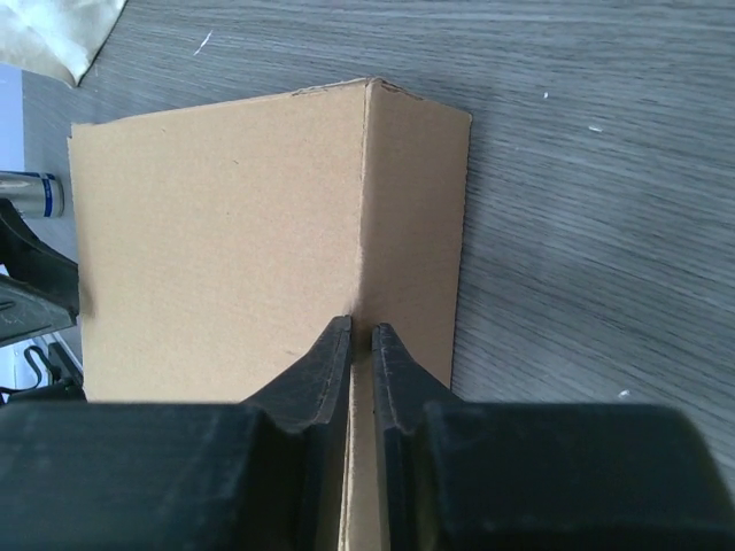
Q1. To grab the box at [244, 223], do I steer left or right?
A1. left

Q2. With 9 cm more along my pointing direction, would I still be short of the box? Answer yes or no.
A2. No.

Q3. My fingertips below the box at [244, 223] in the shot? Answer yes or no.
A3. Yes.

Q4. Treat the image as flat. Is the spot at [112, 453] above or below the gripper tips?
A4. Below.

